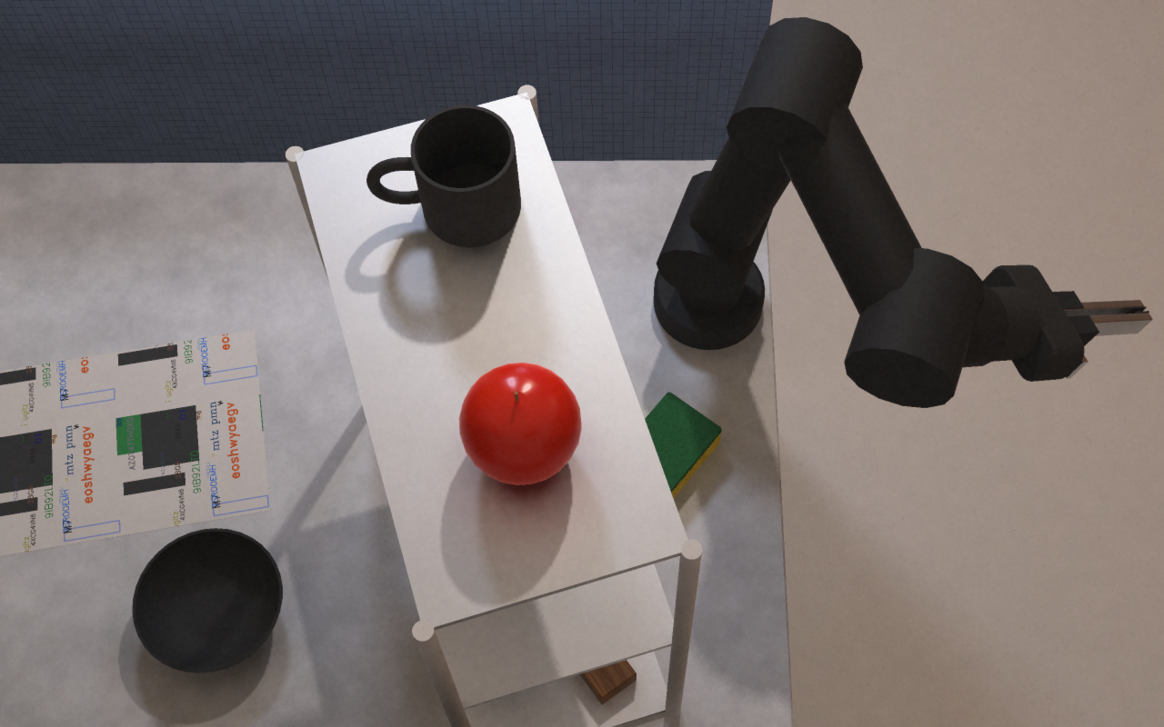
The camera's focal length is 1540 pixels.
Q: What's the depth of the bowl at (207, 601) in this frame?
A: 150 cm.
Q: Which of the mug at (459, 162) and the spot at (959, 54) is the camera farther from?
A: The spot at (959, 54).
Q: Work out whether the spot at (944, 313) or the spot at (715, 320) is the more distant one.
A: The spot at (715, 320).
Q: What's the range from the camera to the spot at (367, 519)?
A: 154 cm.
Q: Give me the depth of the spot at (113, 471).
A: 157 cm.
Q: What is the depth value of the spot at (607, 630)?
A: 125 cm.
